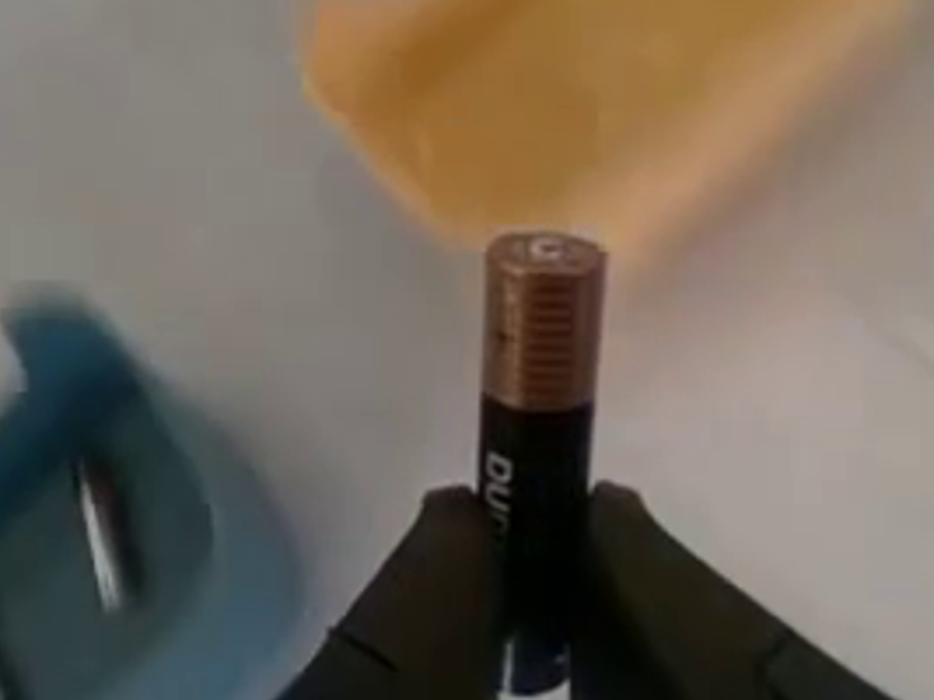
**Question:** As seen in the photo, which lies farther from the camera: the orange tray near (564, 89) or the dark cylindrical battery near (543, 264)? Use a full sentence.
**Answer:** Comparing the dark cylindrical battery near (543, 264) and the orange tray near (564, 89), the more distant object is the orange tray.

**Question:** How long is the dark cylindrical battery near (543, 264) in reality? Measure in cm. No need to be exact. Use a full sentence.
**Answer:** From one end to the other, the dark cylindrical battery near (543, 264) is roughly 4 centimetres.

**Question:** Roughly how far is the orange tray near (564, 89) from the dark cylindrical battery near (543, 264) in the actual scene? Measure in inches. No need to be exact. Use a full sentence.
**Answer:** Between the orange tray near (564, 89) and the dark cylindrical battery near (543, 264), the distance is 9 inches.

